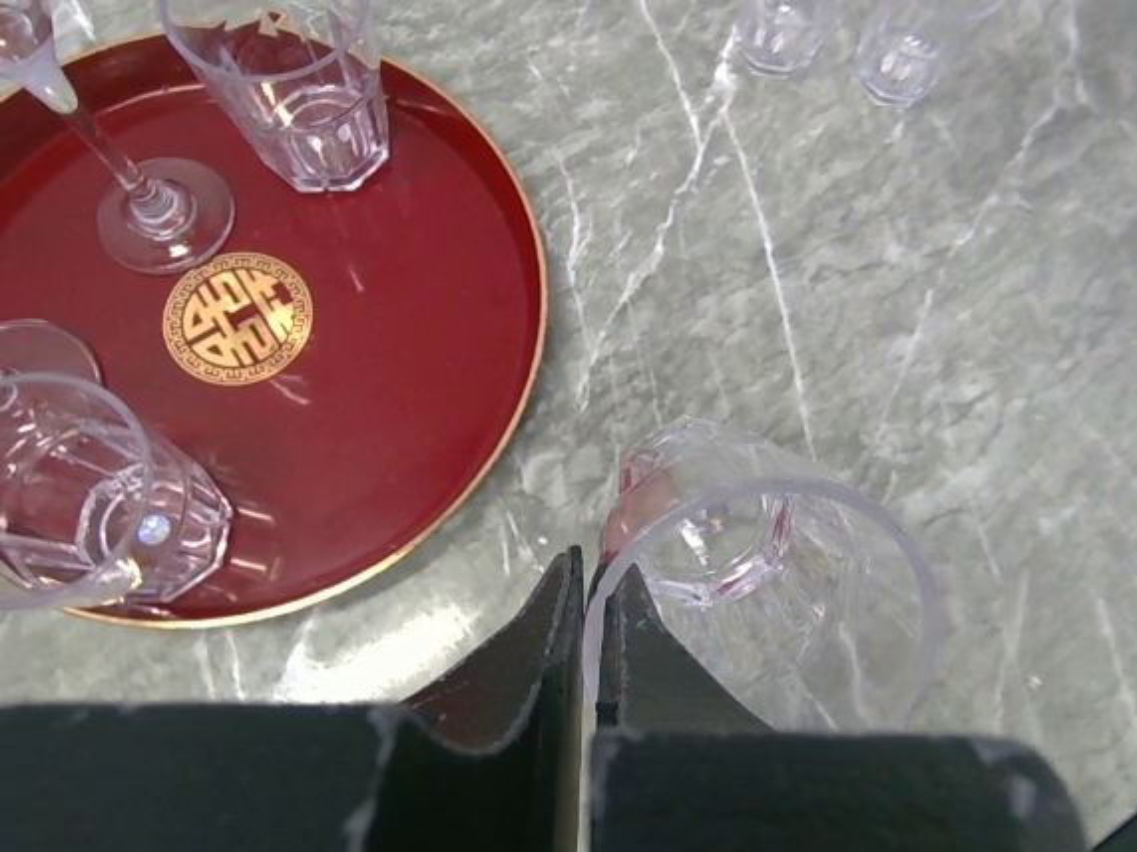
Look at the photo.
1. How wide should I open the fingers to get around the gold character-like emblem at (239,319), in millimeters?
~71 millimeters
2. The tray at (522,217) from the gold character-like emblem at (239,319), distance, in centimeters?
~14.7 centimeters
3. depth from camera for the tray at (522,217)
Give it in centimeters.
~38.5 centimeters
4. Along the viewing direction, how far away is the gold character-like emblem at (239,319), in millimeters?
~378 millimeters
